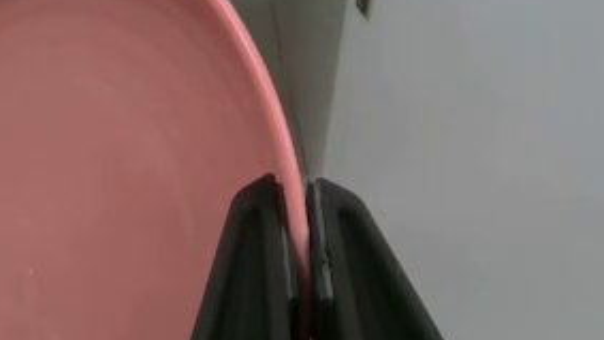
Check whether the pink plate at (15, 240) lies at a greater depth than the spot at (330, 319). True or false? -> True.
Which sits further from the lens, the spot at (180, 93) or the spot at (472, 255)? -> The spot at (472, 255).
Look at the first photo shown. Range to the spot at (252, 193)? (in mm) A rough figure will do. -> 120 millimeters.
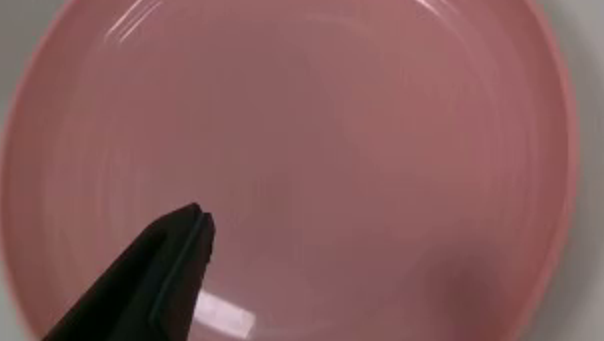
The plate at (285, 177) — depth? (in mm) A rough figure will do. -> 216 millimeters.
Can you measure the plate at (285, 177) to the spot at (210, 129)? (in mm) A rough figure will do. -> 31 millimeters.
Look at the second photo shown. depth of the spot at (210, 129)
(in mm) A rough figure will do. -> 227 millimeters.
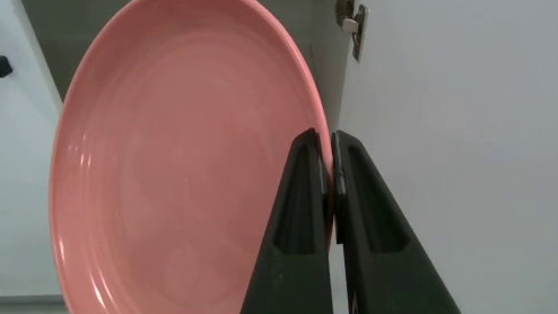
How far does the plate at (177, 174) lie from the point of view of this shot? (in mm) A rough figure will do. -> 177 millimeters.
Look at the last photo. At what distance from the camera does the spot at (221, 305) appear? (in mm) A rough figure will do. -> 163 millimeters.
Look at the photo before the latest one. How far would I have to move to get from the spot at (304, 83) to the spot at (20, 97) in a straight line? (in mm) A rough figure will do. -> 90 millimeters.
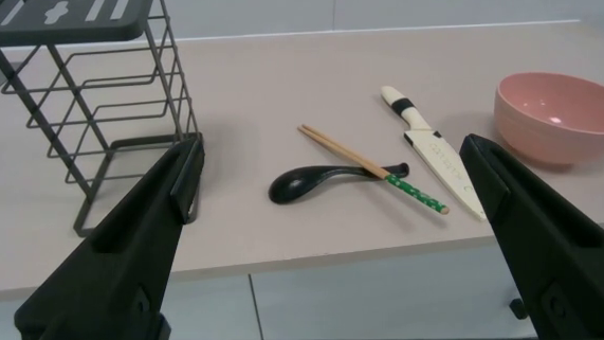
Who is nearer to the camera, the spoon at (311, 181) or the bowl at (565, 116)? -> The spoon.
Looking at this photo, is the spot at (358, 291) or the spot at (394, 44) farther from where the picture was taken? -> The spot at (394, 44).
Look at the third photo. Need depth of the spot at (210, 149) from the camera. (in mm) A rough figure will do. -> 167 millimeters.
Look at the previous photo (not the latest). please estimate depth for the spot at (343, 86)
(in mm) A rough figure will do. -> 489 millimeters.
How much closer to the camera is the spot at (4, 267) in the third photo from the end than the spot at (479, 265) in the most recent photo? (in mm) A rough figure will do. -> 176 millimeters.
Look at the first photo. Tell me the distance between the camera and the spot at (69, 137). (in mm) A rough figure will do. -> 160 millimeters.
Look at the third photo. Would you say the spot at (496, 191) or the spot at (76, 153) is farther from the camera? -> The spot at (496, 191).
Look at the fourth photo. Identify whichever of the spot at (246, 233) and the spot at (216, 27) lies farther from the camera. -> The spot at (216, 27).
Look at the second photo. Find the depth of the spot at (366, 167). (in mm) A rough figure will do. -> 207 millimeters.
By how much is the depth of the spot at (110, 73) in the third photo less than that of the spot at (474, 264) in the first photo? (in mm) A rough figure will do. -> 149 millimeters.
